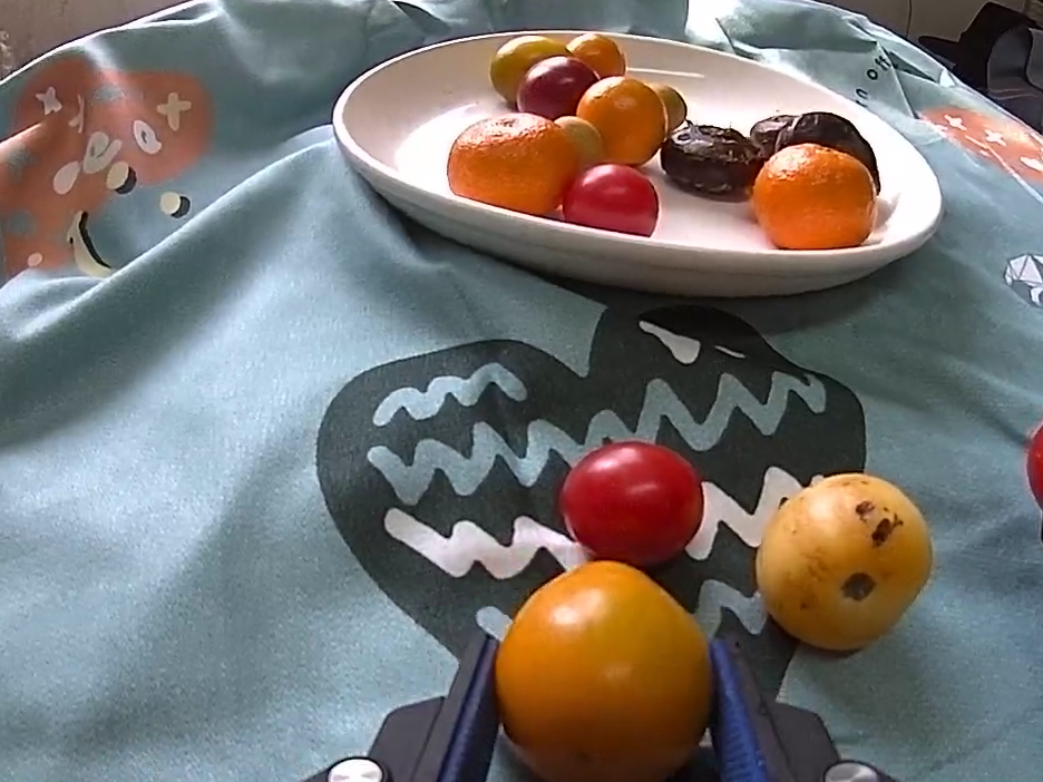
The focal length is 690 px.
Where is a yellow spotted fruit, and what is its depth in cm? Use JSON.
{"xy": [841, 558], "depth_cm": 12.9}
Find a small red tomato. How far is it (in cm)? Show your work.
Pixel: (630, 504)
Endpoints: (561, 487), (701, 518)
Size in pixels = √((701 − 561)² + (518 − 487)²) = 143 px
True size ≈ 3.1 cm
Depth = focal length × true size / size in pixels = 690 × 3.1 / 143 = 15.0 cm
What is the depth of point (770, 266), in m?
0.181
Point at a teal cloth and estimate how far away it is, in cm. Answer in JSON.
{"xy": [46, 490], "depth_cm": 13.7}
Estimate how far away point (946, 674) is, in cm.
14.5
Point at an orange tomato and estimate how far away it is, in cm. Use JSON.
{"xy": [604, 676], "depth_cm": 10.3}
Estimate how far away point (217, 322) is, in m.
0.191
